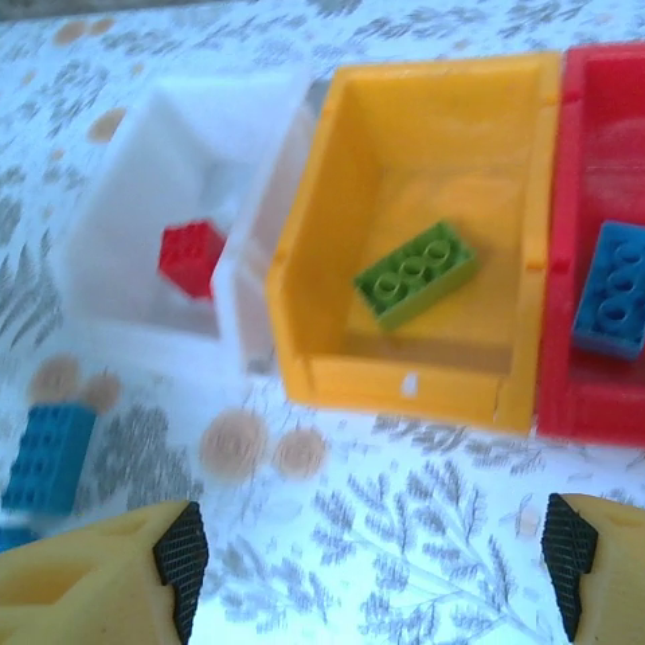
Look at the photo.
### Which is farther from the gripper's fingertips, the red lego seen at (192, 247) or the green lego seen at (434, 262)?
The red lego

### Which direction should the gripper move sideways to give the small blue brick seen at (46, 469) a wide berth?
Right

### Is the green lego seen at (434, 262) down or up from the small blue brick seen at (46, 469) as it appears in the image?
Up

